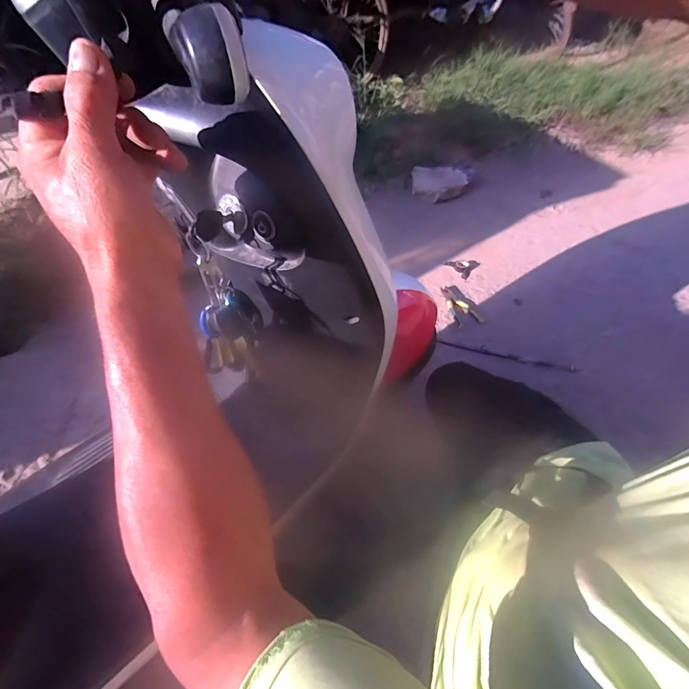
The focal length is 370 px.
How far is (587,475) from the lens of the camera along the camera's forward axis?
1.478 feet

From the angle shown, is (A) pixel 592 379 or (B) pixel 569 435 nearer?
(B) pixel 569 435

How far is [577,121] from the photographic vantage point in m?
1.949

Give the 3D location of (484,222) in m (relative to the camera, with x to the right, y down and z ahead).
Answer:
(0.646, -0.562, 1.717)

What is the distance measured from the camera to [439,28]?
2203 millimetres

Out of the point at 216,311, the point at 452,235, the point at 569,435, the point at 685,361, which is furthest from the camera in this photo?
the point at 452,235

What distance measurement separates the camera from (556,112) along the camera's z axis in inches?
78.34

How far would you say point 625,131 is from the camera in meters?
1.943

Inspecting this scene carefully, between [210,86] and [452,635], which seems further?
[452,635]

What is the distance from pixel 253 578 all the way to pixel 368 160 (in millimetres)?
1778

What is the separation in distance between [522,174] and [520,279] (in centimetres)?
75.6

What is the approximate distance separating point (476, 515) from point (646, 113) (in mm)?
2424

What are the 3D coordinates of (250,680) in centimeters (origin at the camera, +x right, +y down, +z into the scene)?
(-4.8, 17.4, 19.2)

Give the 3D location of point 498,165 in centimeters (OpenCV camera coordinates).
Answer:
(72.6, -84.2, 174.9)

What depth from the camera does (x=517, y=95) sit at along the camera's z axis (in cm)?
202.5

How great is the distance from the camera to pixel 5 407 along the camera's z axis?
3.723 ft

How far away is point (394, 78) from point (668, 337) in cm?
195.0

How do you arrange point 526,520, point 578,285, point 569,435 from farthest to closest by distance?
point 578,285 → point 569,435 → point 526,520

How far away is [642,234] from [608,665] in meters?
1.823

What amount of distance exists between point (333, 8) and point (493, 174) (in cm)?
125.0

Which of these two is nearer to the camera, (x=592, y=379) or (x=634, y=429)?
(x=634, y=429)

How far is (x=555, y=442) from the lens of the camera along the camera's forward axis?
635mm

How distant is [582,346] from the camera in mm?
1130
